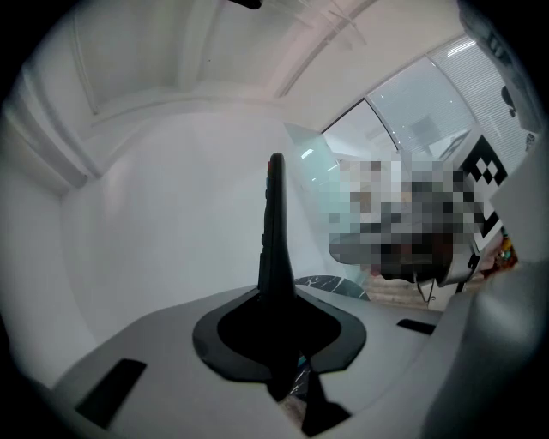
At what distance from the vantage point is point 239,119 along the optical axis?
1.15 m

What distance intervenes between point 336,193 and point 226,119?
1.58 m

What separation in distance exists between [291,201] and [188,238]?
0.92 m

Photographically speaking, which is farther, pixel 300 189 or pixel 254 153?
pixel 300 189

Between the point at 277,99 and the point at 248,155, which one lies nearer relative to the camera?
the point at 248,155

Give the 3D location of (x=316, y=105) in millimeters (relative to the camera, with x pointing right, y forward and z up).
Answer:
(629, 1531, 1741)

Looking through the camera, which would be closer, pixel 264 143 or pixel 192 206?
pixel 192 206

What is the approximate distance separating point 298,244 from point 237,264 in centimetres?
58.1

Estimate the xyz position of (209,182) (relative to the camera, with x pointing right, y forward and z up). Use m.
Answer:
(-0.493, 0.891, 0.281)

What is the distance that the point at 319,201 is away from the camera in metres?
1.43

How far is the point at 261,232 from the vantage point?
1.01 m

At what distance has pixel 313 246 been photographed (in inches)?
49.32

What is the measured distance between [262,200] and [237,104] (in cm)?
138.0

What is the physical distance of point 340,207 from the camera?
1594mm

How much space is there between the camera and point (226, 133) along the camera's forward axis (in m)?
1.04

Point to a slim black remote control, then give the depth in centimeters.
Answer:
(274, 224), 7.4 centimeters

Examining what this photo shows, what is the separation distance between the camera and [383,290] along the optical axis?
3.666 feet

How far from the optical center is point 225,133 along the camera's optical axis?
103.7cm
